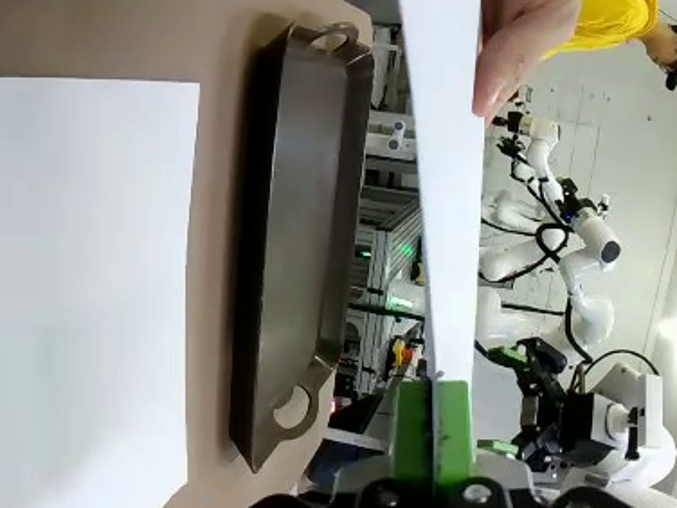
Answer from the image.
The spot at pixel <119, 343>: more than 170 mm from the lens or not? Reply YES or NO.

YES

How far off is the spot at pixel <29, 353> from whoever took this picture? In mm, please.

292 mm

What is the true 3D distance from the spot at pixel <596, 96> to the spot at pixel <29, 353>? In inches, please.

191.7 in

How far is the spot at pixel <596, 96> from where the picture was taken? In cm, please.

451.3 cm

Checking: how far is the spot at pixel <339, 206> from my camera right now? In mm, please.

766 mm

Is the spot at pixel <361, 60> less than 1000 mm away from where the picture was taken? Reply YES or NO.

YES

